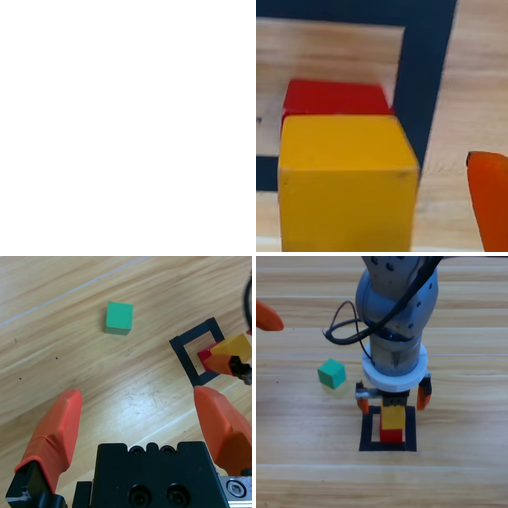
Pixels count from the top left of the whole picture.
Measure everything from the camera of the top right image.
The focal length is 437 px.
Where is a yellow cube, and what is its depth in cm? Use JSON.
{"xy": [347, 190], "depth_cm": 11.6}
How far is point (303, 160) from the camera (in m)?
0.118
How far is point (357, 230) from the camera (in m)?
0.121
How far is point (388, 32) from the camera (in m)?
0.181
